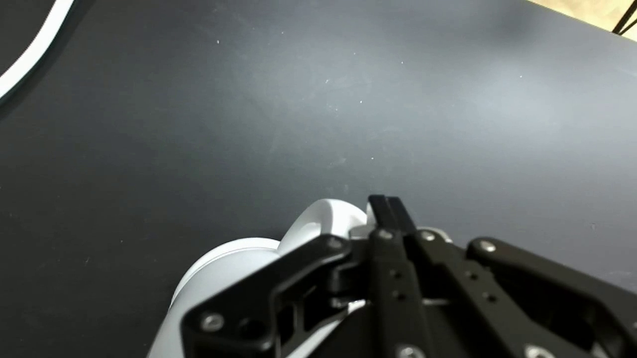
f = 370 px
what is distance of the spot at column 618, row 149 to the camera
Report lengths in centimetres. Approx. 40.4 cm
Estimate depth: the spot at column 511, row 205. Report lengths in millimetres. Approx. 377 mm
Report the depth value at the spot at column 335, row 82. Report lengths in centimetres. Approx. 33.0 cm
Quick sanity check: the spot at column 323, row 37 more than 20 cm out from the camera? Yes
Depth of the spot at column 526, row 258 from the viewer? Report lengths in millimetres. Approx. 114 mm
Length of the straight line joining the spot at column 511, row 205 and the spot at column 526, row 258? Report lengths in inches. Approx. 11.6 in
